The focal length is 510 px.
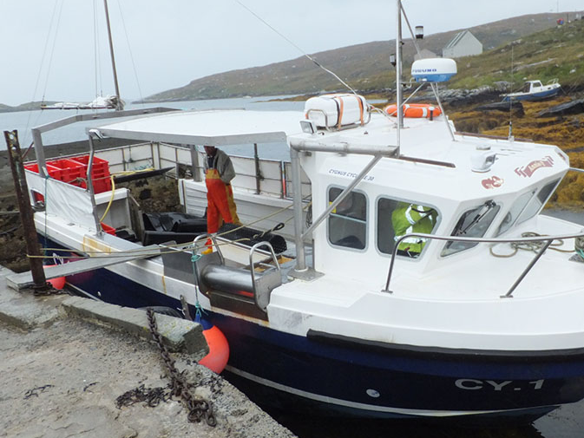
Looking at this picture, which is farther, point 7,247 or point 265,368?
point 7,247

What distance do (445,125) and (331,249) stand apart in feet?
6.84

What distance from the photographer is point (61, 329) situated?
475cm

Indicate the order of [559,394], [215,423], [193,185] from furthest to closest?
[193,185], [559,394], [215,423]

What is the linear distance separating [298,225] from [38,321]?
2534mm

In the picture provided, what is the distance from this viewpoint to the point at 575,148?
16002 millimetres

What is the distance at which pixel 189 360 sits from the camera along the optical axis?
3966 mm

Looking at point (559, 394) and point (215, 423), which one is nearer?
point (215, 423)

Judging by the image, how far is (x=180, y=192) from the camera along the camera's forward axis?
8.63 m

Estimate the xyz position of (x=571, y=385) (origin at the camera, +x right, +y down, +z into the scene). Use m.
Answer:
(2.23, 1.33, 3.89)

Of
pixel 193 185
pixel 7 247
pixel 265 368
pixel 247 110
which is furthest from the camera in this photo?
pixel 7 247

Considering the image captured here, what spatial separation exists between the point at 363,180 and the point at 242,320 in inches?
68.1

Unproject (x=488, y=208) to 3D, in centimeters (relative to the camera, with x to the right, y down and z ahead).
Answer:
(164, -9, 415)

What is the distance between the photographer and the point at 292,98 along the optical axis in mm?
68552

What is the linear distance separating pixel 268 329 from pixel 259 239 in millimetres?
1729

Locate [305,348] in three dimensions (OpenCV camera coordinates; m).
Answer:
(0.12, 1.12, 4.44)

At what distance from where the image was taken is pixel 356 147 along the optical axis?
158 inches

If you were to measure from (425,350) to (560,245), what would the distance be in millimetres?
1990

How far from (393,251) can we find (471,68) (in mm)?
52773

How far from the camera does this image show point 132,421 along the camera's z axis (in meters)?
3.33

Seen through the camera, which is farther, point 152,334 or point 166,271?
point 166,271

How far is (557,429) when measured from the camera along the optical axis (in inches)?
186

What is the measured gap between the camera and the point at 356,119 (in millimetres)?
5228
